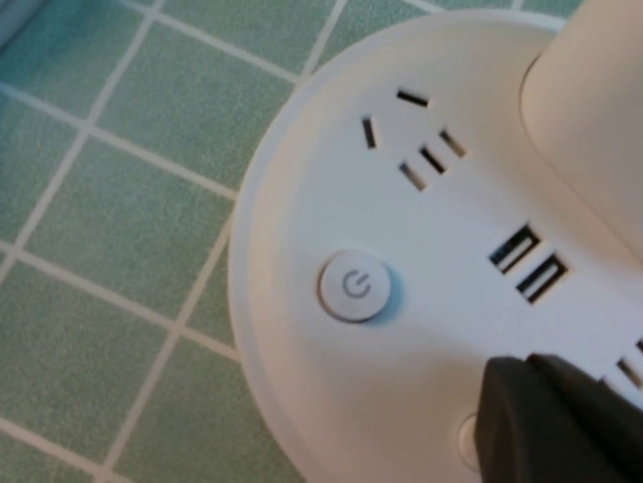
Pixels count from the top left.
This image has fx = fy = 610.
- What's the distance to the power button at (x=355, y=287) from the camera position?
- Approximately 5 inches.
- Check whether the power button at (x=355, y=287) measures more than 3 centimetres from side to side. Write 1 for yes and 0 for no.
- 0
